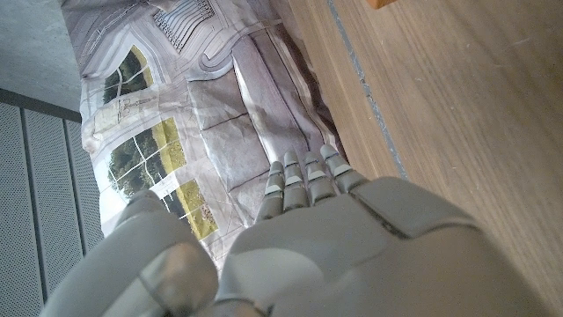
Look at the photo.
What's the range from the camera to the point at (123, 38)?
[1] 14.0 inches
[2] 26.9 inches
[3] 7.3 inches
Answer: 2
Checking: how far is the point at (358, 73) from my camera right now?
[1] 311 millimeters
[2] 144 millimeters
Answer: 1
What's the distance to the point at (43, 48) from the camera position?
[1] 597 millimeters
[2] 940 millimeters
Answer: 2
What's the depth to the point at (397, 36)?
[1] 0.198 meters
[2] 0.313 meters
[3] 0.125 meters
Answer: 1
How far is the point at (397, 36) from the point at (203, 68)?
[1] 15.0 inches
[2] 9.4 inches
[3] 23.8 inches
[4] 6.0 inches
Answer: 3
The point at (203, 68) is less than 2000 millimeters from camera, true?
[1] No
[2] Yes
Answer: 2
